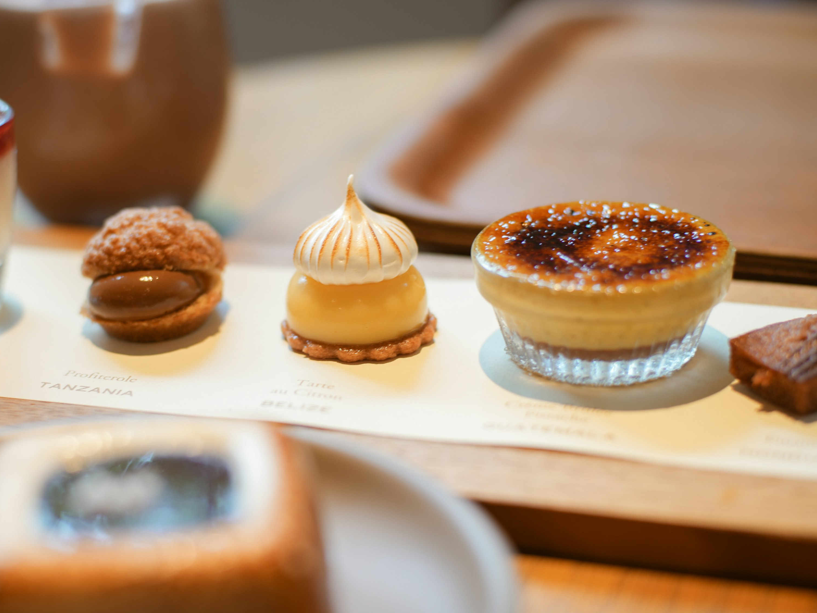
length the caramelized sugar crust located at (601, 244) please 6 cm.
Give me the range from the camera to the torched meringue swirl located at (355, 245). 36 cm.
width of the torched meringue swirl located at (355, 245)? 3 cm.
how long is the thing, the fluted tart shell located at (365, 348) 4 cm.
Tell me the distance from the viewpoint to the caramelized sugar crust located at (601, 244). 35 cm.
